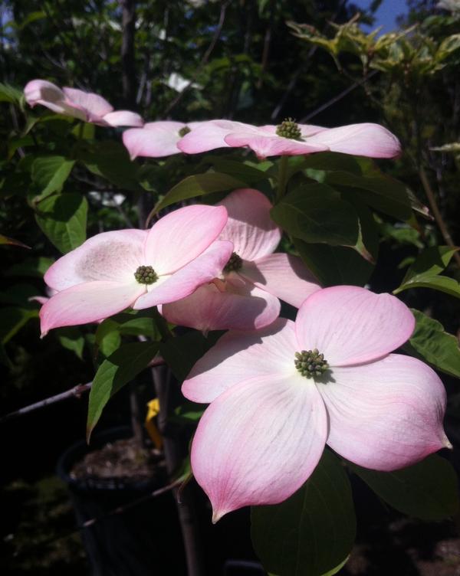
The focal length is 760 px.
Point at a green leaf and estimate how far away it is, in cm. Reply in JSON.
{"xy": [417, 488], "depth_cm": 32.2}
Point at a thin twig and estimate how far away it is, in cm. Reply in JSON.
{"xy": [338, 97], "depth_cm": 73.6}
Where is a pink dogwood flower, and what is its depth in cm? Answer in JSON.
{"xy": [311, 398], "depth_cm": 29.8}
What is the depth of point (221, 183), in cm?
36.3
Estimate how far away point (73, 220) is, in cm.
41.9
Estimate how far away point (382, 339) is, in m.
0.30
